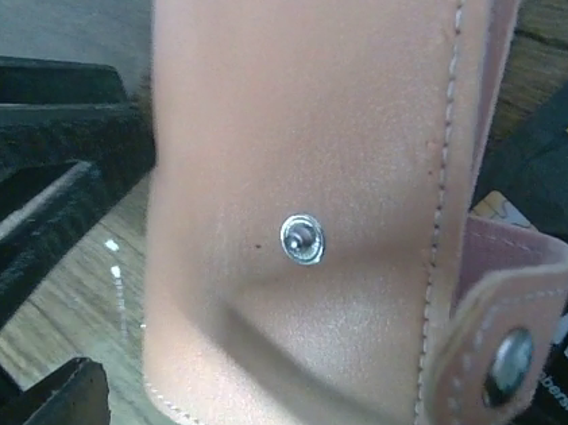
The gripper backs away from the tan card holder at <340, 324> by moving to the left.
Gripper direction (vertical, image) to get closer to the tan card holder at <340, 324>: up.
